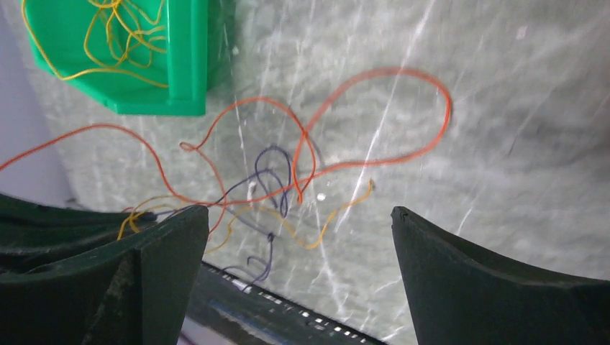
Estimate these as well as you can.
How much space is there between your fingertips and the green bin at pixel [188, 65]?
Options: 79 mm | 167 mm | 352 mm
167 mm

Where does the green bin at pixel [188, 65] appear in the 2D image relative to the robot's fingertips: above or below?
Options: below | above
above

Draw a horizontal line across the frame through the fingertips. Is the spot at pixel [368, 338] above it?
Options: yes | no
no

